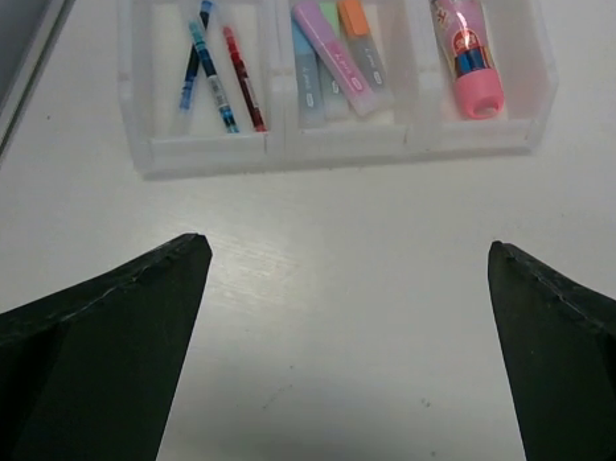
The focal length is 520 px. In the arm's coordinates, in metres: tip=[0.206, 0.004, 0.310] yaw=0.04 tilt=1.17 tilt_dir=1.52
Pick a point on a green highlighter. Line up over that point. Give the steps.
Green highlighter: at (335, 99)
Going straight down, the gripper lands at: (284, 307)
Gap right in the picture ~ 0.035 m
Gap up in the picture ~ 0.186 m
Picture right, in the arm's axes = (cos(yaw), sin(yaw)) = (cos(0.04), sin(0.04)) = (0.999, 0.040)
Picture up, in the arm's axes = (-sin(yaw), cos(yaw)) = (-0.040, 0.999)
Move = gap right * picture right + gap up * picture up = 0.035 * (0.999, 0.040) + 0.186 * (-0.040, 0.999) = (0.028, 0.187) m
New position = tip + move = (0.206, 0.004) + (0.028, 0.187) = (0.234, 0.191) m
Distance to move = sqrt(0.028**2 + 0.187**2) = 0.189 m
Lined up before the move (within 0.02 m)? 0.189 >= 0.02, so no
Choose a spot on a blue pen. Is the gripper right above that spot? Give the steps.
Blue pen: at (197, 31)
Going straight down, the gripper lands at: (284, 307)
Gap right in the picture ~ -0.091 m
Gap up in the picture ~ 0.239 m
Picture right, in the arm's axes = (cos(yaw), sin(yaw)) = (cos(0.04), sin(0.04)) = (0.999, 0.040)
Picture up, in the arm's axes = (-sin(yaw), cos(yaw)) = (-0.040, 0.999)
Move = gap right * picture right + gap up * picture up = -0.091 * (0.999, 0.040) + 0.239 * (-0.040, 0.999) = (-0.100, 0.235) m
New position = tip + move = (0.206, 0.004) + (-0.100, 0.235) = (0.106, 0.239) m
Distance to move = sqrt((-0.100)**2 + 0.235**2) = 0.255 m
Lined up (within 0.02 m)? 0.255 >= 0.02, so no
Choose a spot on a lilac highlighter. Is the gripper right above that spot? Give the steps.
Lilac highlighter: at (308, 15)
Going straight down, the gripper lands at: (284, 307)
Gap right in the picture ~ 0.006 m
Gap up in the picture ~ 0.256 m
Picture right, in the arm's axes = (cos(yaw), sin(yaw)) = (cos(0.04), sin(0.04)) = (0.999, 0.040)
Picture up, in the arm's axes = (-sin(yaw), cos(yaw)) = (-0.040, 0.999)
Move = gap right * picture right + gap up * picture up = 0.006 * (0.999, 0.040) + 0.256 * (-0.040, 0.999) = (-0.004, 0.256) m
New position = tip + move = (0.206, 0.004) + (-0.004, 0.256) = (0.202, 0.260) m
Distance to move = sqrt((-0.004)**2 + 0.256**2) = 0.256 m
Lined up (within 0.02 m)? 0.256 >= 0.02, so no
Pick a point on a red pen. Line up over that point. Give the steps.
Red pen: at (241, 70)
Going straight down, the gripper lands at: (284, 307)
Gap right in the picture ~ -0.051 m
Gap up in the picture ~ 0.208 m
Picture right, in the arm's axes = (cos(yaw), sin(yaw)) = (cos(0.04), sin(0.04)) = (0.999, 0.040)
Picture up, in the arm's axes = (-sin(yaw), cos(yaw)) = (-0.040, 0.999)
Move = gap right * picture right + gap up * picture up = -0.051 * (0.999, 0.040) + 0.208 * (-0.040, 0.999) = (-0.059, 0.206) m
New position = tip + move = (0.206, 0.004) + (-0.059, 0.206) = (0.147, 0.210) m
Distance to move = sqrt((-0.059)**2 + 0.206**2) = 0.214 m
Lined up before the move (within 0.02 m)? 0.214 >= 0.02, so no
